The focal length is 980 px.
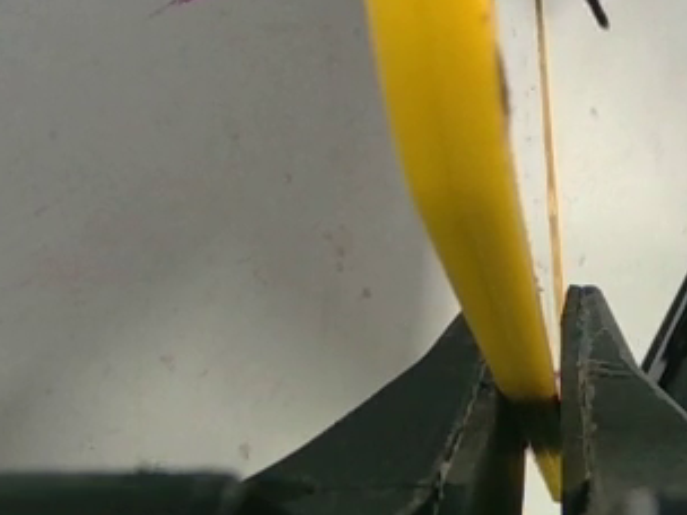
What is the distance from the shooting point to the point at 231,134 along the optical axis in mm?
220

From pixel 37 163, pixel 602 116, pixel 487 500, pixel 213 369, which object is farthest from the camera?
pixel 602 116

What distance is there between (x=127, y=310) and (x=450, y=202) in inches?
5.42

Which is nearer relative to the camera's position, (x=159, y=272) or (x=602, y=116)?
(x=159, y=272)

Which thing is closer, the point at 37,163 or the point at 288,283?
the point at 37,163

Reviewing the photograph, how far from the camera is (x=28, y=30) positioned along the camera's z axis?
0.188 metres

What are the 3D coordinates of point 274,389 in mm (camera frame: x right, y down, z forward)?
(-14, 29, 226)

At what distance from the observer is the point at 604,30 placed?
0.353m

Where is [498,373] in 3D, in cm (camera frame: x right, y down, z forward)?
(1.5, 1.2, 9.7)

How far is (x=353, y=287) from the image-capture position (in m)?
0.247

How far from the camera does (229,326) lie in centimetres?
21.7

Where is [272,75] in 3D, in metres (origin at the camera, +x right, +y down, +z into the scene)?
(-0.015, -0.041, 0.230)

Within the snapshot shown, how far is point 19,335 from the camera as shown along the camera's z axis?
0.603 feet

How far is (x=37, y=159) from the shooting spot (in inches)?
7.40

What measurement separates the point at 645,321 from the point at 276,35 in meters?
0.203

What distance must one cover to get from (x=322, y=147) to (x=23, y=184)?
75 mm

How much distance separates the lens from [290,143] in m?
0.233

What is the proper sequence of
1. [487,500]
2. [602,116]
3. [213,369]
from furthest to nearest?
[602,116]
[213,369]
[487,500]

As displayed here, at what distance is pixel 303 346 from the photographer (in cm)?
23.3

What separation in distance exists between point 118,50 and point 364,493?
14.5 cm

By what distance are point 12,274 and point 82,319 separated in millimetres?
15

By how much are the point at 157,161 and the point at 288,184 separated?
0.035 metres
